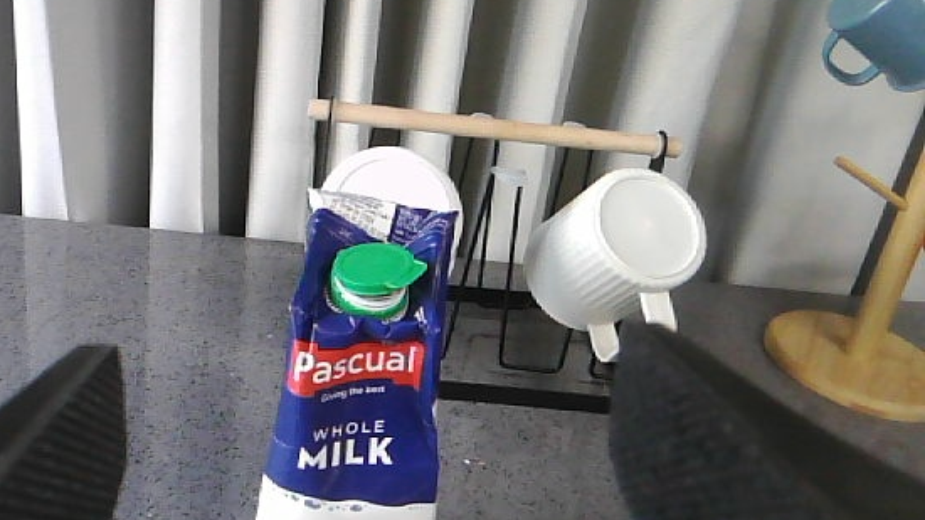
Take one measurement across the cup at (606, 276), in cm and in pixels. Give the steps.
Physical size ≈ 11.3 cm
Opposite edges: (555, 317), (696, 207)
Size in pixels = √((696 - 555)² + (317 - 207)²) = 179 px
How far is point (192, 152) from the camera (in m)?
0.69
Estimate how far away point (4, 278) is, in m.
0.61
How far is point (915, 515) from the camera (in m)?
0.07
